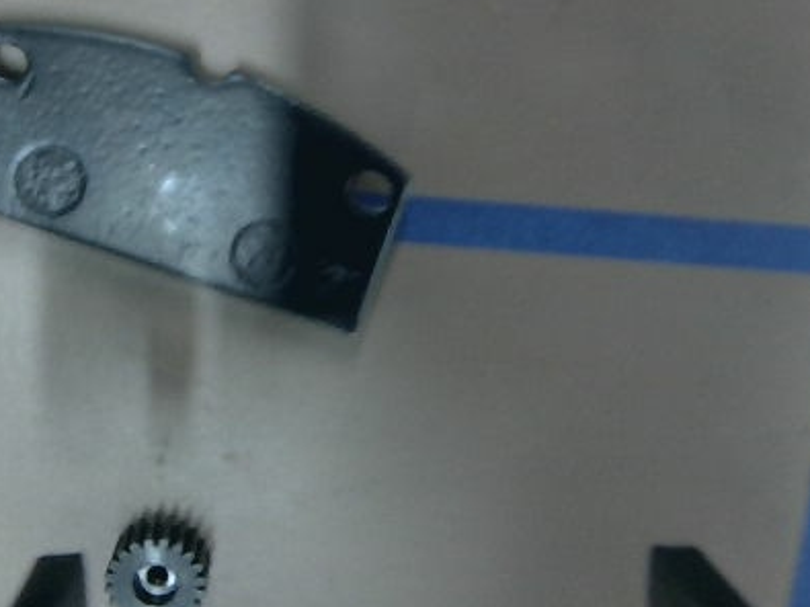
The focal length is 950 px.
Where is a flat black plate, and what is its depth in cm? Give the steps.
Position in the image: (171, 173)
Edge pixels: (142, 263), (205, 72)
Span in the image = sqrt((205 - 142)^2 + (263 - 72)^2) = 201 px
Real span: about 4.0 cm
Depth = focal length * real span / span in the image = 950 * 4.0 / 201 = 18.9 cm
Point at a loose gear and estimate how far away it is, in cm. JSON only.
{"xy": [163, 571], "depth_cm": 21.1}
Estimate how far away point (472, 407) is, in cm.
20.7
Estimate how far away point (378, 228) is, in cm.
19.0
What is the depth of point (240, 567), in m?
0.212
